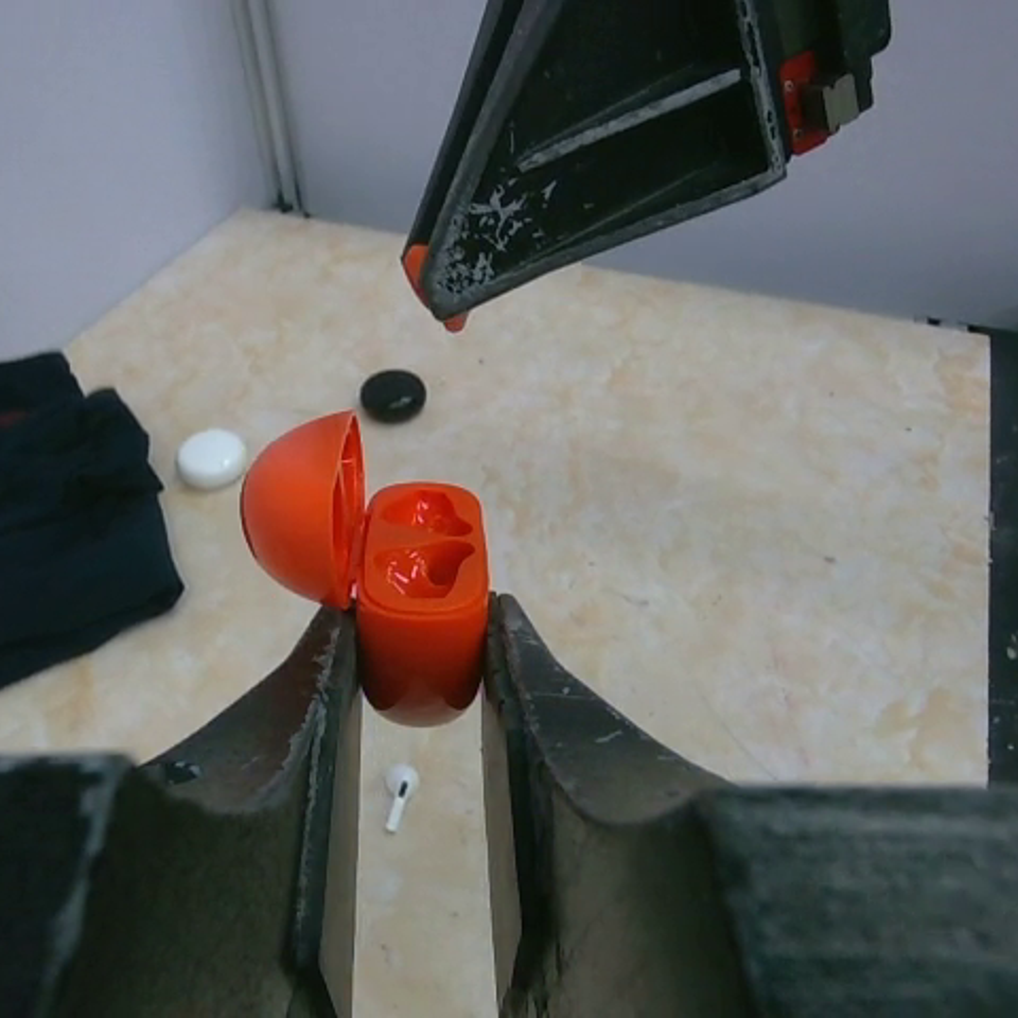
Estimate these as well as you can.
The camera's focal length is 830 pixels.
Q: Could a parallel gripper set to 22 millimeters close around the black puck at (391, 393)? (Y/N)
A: N.
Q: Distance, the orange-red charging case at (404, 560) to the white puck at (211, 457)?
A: Straight line: 459 millimeters.
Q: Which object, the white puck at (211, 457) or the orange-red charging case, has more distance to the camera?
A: I'd go with the white puck.
